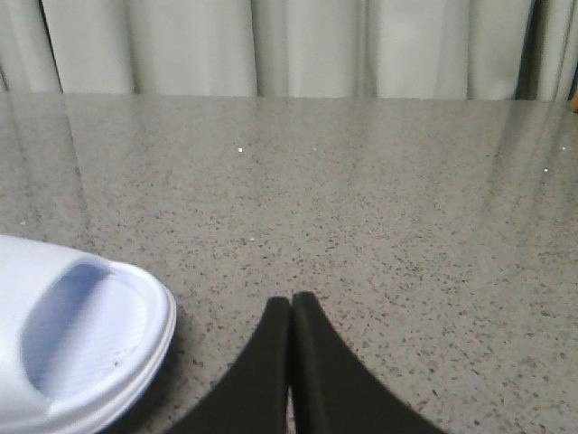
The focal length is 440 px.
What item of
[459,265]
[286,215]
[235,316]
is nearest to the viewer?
[235,316]

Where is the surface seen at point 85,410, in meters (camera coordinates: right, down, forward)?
(-0.070, 0.068, 0.151)

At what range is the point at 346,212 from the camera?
32.2cm

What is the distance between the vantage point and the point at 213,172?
38.3 centimetres

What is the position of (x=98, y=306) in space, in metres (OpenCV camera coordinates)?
(-0.088, 0.045, 0.204)

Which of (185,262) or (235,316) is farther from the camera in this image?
(185,262)

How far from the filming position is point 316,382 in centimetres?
7.5

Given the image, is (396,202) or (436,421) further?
(396,202)

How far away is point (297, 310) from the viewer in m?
0.103

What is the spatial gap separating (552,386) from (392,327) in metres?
0.069

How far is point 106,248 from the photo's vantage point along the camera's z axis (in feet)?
0.911

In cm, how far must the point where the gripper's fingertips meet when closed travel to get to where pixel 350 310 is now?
11.7

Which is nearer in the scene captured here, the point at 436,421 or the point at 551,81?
the point at 436,421

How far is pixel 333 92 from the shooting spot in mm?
613

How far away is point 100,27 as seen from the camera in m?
0.565

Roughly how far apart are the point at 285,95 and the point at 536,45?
0.348 m

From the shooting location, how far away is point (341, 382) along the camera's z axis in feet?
0.245

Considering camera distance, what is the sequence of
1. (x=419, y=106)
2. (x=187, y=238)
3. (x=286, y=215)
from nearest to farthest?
(x=187, y=238) < (x=286, y=215) < (x=419, y=106)

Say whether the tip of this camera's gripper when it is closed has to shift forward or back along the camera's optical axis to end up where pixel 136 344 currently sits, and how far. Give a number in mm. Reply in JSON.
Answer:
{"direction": "forward", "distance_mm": 58}

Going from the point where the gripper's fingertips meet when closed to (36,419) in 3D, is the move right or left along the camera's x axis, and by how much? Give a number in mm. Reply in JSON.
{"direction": "left", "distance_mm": 85}

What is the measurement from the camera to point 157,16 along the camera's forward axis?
57.0cm

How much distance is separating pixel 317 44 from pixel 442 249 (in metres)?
0.390

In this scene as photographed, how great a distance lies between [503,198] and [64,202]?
332mm

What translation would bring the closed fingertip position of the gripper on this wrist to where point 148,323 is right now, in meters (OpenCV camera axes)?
(-0.060, 0.016, 0.067)

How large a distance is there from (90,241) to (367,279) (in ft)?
0.575

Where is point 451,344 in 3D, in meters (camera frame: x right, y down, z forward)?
(0.074, 0.064, 0.209)

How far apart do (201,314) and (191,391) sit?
0.153ft
